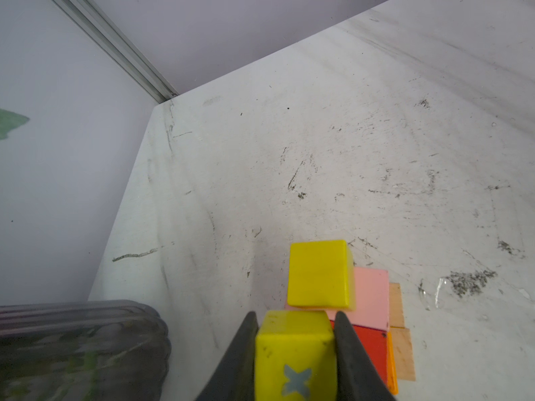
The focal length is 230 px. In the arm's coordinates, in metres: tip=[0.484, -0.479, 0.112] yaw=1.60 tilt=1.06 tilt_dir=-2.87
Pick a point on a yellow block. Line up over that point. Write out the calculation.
Yellow block: pixel (295, 350)
Going straight down, the gripper lands at: (295, 328)
Offset right in the picture ≈ 0.008 m
Offset up in the picture ≈ -0.006 m
Picture right, in the arm's axes = (cos(yaw), sin(yaw)) = (cos(1.60), sin(1.60)) = (-0.029, 1.000)
Picture up, in the arm's axes = (-sin(yaw), cos(yaw)) = (-1.000, -0.029)
Move = offset right × picture right + offset up × picture up = 0.008 × (-0.029, 1.000) + (-0.006) × (-1.000, -0.029) = (0.006, 0.008) m
Goal = tip + move = (0.484, -0.479) + (0.006, 0.008) = (0.490, -0.471) m
Distance to move = √(0.006² + 0.008²) = 0.010 m
Lined up to begin with (within 0.02 m)? 0.010 < 0.02, so yes
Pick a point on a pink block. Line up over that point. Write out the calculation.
Pink block: pixel (372, 298)
Going straight down, the gripper lands at: (295, 328)
Offset right in the picture ≈ 0.029 m
Offset up in the picture ≈ 0.015 m
Picture right, in the arm's axes = (cos(yaw), sin(yaw)) = (cos(1.60), sin(1.60)) = (-0.029, 1.000)
Picture up, in the arm's axes = (-sin(yaw), cos(yaw)) = (-1.000, -0.029)
Move = offset right × picture right + offset up × picture up = 0.029 × (-0.029, 1.000) + 0.015 × (-1.000, -0.029) = (-0.016, 0.029) m
Goal = tip + move = (0.484, -0.479) + (-0.016, 0.029) = (0.468, -0.450) m
Distance to move = √((-0.016)² + 0.029²) = 0.033 m
Lined up to begin with (within 0.02 m)? 0.033 ≥ 0.02, so no
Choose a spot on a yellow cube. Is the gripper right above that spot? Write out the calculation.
Yellow cube: pixel (319, 274)
Going straight down, the gripper lands at: (295, 328)
Offset right in the picture ≈ 0.009 m
Offset up in the picture ≈ 0.022 m
Picture right, in the arm's axes = (cos(yaw), sin(yaw)) = (cos(1.60), sin(1.60)) = (-0.029, 1.000)
Picture up, in the arm's axes = (-sin(yaw), cos(yaw)) = (-1.000, -0.029)
Move = offset right × picture right + offset up × picture up = 0.009 × (-0.029, 1.000) + 0.022 × (-1.000, -0.029) = (-0.022, 0.008) m
Goal = tip + move = (0.484, -0.479) + (-0.022, 0.008) = (0.462, -0.471) m
Distance to move = √((-0.022)² + 0.008²) = 0.023 m
Lined up (within 0.02 m)? 0.023 ≥ 0.02, so no
